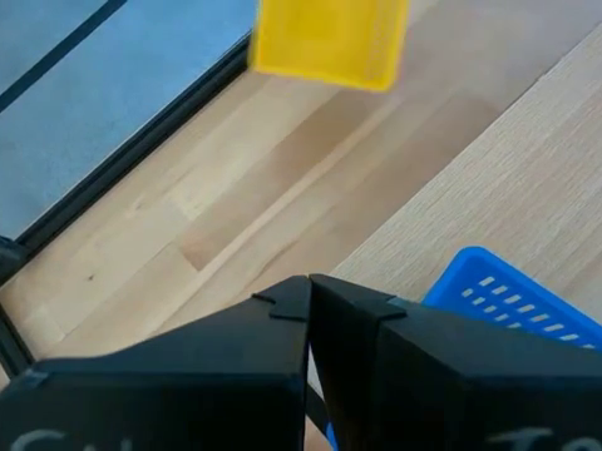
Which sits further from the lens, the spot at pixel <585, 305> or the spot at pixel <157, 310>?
The spot at pixel <157, 310> lies farther out.
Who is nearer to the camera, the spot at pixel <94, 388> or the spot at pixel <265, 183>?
That's the spot at pixel <94, 388>.
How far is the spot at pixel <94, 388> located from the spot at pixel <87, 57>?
Roughly 69.7 inches.
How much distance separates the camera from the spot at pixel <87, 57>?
The camera is 58.0 inches from the spot at pixel <87, 57>.
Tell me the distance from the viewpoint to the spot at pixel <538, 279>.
About 9.8 inches.
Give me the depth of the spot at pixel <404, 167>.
Estimated at 16.8 inches.
